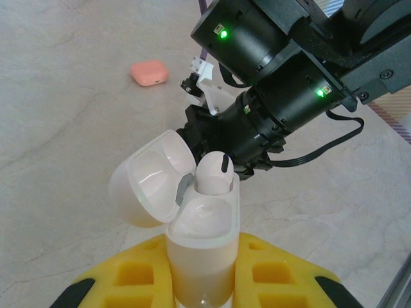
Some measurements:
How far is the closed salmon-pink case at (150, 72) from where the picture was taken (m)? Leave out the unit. 0.402
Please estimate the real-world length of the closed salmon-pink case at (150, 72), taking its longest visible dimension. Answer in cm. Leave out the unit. 6.2
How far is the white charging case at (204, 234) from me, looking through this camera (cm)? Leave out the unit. 6.8
